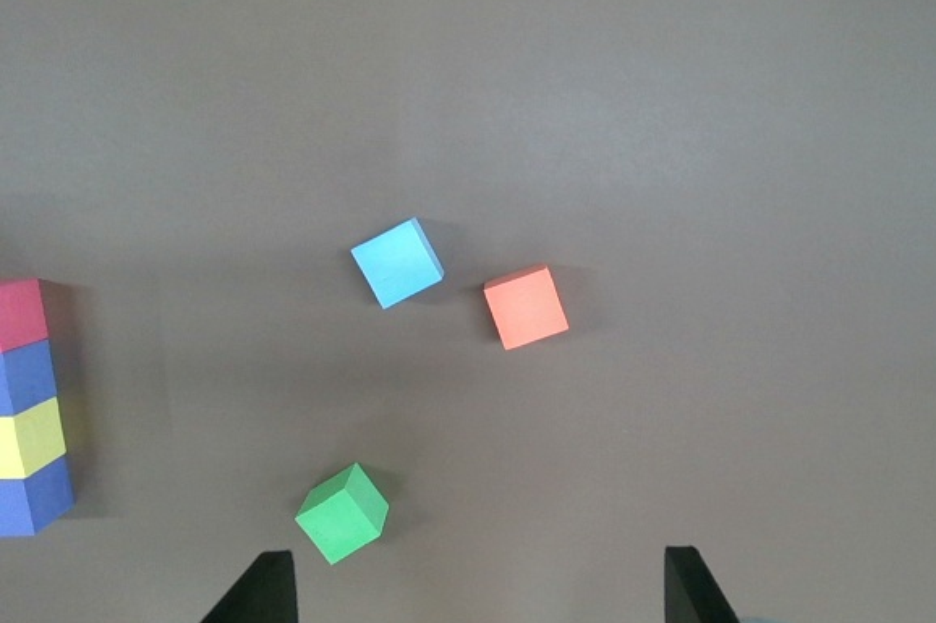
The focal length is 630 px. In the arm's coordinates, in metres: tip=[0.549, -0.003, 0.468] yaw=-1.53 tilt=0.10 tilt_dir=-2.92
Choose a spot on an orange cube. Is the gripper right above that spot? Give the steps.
Orange cube: at (523, 300)
Going straight down, the gripper lands at: (497, 301)
Gap right in the image ≈ 0.024 m
Gap up in the image ≈ 0.001 m
Image right, in the arm's axes = (cos(yaw), sin(yaw)) = (cos(-1.53), sin(-1.53)) = (0.041, -0.999)
Image up, in the arm's axes = (-sin(yaw), cos(yaw)) = (0.999, 0.041)
Move = gap right × image right + gap up × image up = 0.024 × (0.041, -0.999) + 0.001 × (0.999, 0.041) = (0.002, -0.024) m
Target = tip + move = (0.549, -0.003) + (0.002, -0.024) = (0.551, -0.027) m
Length of the move = √(0.002² + (-0.024)²) = 0.024 m
Lined up (within 0.02 m)? 0.024 ≥ 0.02, so no
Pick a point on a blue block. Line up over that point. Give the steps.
Blue block: at (397, 262)
Going straight down, the gripper lands at: (497, 301)
Gap right in the image ≈ -0.088 m
Gap up in the image ≈ 0.037 m
Image right, in the arm's axes = (cos(yaw), sin(yaw)) = (cos(-1.53), sin(-1.53)) = (0.041, -0.999)
Image up, in the arm's axes = (-sin(yaw), cos(yaw)) = (0.999, 0.041)
Move = gap right × image right + gap up × image up = -0.088 × (0.041, -0.999) + 0.037 × (0.999, 0.041) = (0.033, 0.089) m
Target = tip + move = (0.549, -0.003) + (0.033, 0.089) = (0.582, 0.086) m
Length of the move = √(0.033² + 0.089²) = 0.095 m
Already lined up (within 0.02 m)? 0.095 ≥ 0.02, so no
